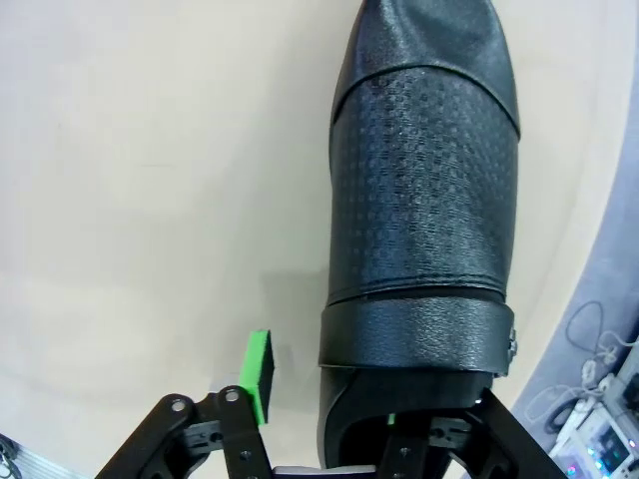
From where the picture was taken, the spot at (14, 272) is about 7.6 inches away.
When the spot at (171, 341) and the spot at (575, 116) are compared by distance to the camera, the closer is the spot at (575, 116).
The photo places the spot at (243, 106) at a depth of 6.2 inches.
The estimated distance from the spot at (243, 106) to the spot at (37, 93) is 5.1 inches.
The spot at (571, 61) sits 5.6 inches from the camera.
